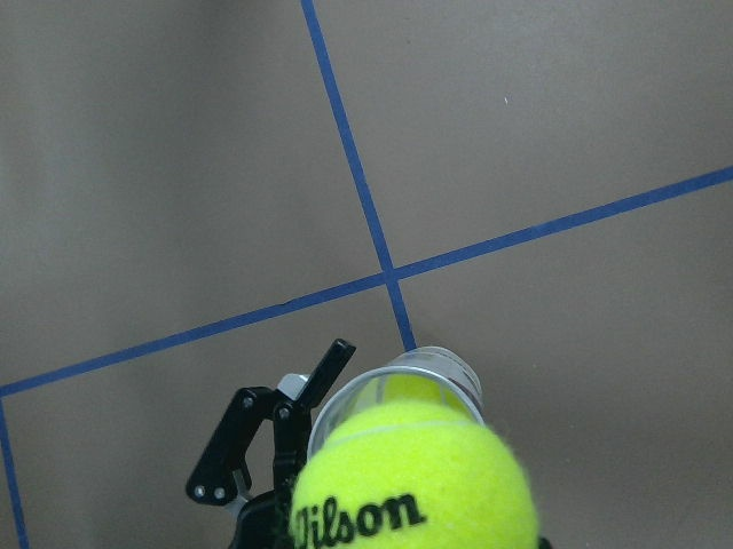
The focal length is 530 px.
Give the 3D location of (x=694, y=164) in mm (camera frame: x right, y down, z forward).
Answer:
(250, -83, 402)

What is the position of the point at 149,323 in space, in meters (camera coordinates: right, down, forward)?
(-0.200, 0.047, 0.486)

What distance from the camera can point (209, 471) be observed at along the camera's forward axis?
254 mm

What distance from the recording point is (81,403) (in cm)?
49.6

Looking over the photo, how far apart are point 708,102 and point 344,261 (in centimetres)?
30.9

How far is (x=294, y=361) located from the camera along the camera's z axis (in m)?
0.456

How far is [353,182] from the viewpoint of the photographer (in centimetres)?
45.4

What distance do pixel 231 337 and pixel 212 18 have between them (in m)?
0.295

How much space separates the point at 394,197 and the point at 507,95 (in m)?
0.124

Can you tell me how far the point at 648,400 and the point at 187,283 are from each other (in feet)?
1.296

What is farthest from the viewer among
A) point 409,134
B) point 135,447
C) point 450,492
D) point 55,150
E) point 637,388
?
point 55,150

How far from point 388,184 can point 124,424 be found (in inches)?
12.82

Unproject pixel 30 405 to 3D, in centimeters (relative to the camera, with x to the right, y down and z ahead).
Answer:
(-32.4, 12.8, 50.7)

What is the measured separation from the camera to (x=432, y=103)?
444mm

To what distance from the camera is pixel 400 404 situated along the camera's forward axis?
0.153m

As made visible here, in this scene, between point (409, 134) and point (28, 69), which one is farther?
point (28, 69)

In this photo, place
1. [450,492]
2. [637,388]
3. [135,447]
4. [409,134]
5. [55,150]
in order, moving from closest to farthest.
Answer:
[450,492], [637,388], [409,134], [135,447], [55,150]

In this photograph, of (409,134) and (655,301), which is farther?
(409,134)

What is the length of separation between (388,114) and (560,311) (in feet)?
0.708

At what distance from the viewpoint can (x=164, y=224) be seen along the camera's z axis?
0.488 m

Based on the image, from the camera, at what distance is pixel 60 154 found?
1.686ft

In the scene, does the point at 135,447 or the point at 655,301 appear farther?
the point at 135,447

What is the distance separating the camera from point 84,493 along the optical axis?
0.490 metres
